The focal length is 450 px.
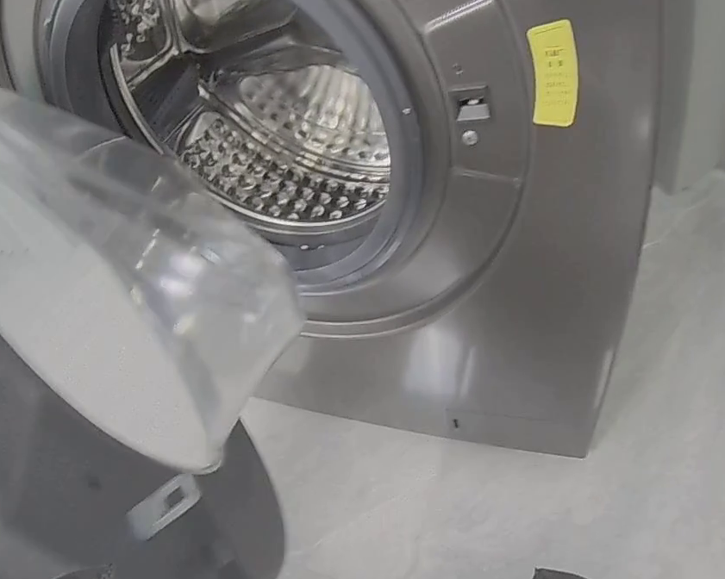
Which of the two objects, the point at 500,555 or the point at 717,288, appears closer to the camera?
the point at 500,555

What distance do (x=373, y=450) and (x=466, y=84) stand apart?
518 mm

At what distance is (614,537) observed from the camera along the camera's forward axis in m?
0.45

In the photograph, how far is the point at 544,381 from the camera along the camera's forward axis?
0.40m

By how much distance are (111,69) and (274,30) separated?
24.9 cm

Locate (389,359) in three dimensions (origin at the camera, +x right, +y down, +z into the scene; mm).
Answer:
(28, 73, 466)

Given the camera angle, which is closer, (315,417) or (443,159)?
(443,159)

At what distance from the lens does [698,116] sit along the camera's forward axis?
0.64 m

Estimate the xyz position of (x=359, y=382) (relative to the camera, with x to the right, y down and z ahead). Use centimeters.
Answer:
(-0.2, 11.2, 53.2)

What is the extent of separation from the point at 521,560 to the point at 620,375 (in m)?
0.29

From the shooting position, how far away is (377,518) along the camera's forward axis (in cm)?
54.8

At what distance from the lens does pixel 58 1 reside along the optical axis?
0.810ft

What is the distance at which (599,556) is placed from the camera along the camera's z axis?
0.44m

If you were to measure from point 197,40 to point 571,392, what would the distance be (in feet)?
2.08

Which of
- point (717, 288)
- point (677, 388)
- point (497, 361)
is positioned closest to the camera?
point (497, 361)

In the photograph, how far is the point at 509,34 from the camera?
0.659 ft

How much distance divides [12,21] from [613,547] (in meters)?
0.78

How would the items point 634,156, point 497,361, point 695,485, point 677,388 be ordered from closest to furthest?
point 634,156 → point 497,361 → point 695,485 → point 677,388

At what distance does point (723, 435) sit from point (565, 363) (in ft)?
1.10

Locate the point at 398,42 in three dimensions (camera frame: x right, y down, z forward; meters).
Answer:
(0.021, -0.131, 0.226)

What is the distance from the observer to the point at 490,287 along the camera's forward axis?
0.33 metres

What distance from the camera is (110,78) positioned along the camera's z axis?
0.35 meters
